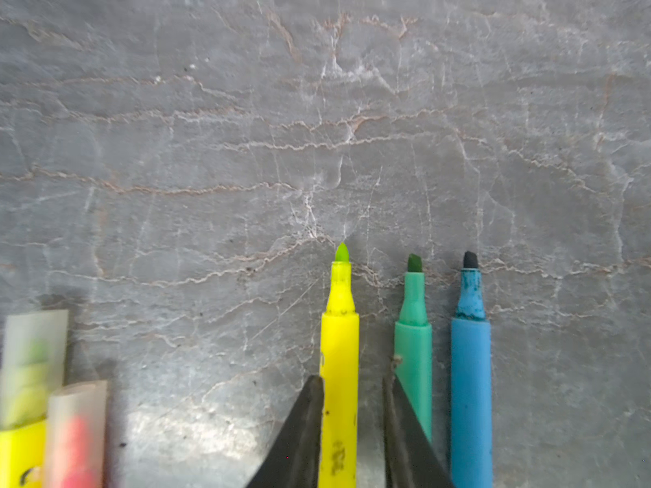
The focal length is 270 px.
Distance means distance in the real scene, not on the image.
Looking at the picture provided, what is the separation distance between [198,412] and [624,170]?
0.218 m

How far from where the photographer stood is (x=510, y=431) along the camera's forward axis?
113mm

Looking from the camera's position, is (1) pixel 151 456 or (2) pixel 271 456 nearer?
(2) pixel 271 456

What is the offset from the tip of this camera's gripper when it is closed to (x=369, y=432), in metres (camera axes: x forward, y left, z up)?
(0.019, -0.010, -0.025)

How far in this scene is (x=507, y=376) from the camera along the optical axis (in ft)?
0.377

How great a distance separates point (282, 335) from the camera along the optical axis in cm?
11.8

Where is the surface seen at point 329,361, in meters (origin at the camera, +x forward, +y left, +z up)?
(0.103, -0.002, -0.040)

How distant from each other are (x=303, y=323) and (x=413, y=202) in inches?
2.72

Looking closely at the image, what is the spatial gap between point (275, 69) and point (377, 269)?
0.097 meters

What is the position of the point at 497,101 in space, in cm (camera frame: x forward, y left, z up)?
(12.4, -8.4, 6.5)

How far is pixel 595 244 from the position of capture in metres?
0.118

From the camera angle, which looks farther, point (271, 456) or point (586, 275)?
point (586, 275)

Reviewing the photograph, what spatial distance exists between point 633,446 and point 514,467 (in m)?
0.056

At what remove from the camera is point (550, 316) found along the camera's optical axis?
116 millimetres

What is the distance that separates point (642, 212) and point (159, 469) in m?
0.236

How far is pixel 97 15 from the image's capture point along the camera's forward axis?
13.0 cm

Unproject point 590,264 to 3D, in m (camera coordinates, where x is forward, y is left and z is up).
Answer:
(0.118, -0.124, -0.009)

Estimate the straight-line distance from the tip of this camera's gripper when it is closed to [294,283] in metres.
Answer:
0.045

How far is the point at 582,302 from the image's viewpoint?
116mm

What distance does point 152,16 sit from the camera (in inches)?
5.12

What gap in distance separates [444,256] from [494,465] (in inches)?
3.31

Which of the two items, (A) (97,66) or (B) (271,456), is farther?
(A) (97,66)

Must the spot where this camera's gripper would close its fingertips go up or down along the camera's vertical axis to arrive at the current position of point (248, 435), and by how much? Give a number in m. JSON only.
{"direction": "down", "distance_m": 0.024}

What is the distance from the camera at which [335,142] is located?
0.124 meters

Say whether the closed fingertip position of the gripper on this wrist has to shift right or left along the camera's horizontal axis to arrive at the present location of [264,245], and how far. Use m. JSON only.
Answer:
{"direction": "left", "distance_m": 0.033}
